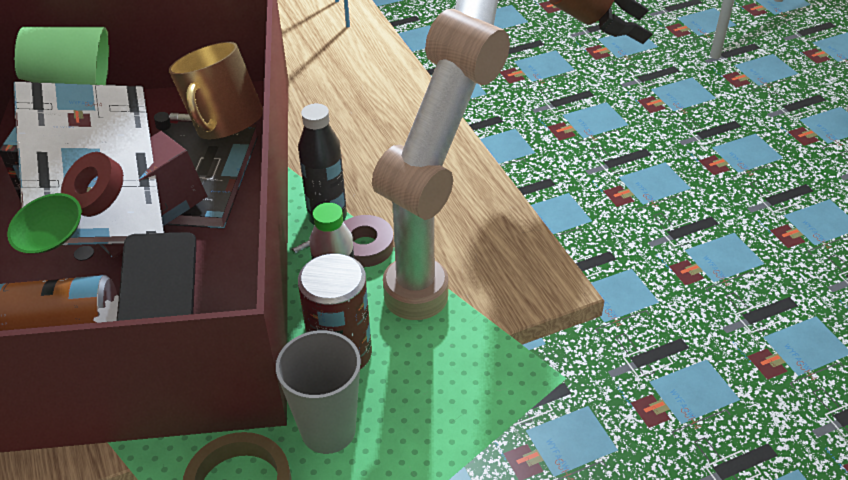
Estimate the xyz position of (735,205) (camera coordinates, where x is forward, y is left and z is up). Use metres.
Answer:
(2.065, -0.699, 0.077)

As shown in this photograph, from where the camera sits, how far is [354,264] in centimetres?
90.1

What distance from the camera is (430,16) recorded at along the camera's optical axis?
2.650 m

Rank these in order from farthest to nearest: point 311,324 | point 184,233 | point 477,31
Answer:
point 184,233 → point 311,324 → point 477,31

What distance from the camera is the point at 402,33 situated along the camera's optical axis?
2589mm

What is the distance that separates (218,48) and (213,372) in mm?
517

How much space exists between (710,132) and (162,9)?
57.68 inches

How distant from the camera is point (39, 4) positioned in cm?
121.1

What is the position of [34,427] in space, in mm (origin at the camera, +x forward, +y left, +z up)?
(874, 370, -178)

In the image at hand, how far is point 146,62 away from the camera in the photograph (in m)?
1.289

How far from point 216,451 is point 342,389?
153 mm

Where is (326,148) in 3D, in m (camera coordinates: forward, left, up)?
(1.036, 0.110, 0.103)

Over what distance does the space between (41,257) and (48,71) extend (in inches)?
9.09

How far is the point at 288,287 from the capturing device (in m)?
1.046

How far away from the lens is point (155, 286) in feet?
3.089

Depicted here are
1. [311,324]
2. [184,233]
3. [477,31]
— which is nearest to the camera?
[477,31]

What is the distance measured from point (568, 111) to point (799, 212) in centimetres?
60.5

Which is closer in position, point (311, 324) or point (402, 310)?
point (311, 324)

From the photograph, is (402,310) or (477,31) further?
(402,310)

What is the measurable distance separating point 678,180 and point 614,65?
476 mm

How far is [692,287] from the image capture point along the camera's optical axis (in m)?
1.891

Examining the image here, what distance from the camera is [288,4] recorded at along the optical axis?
4.874 ft
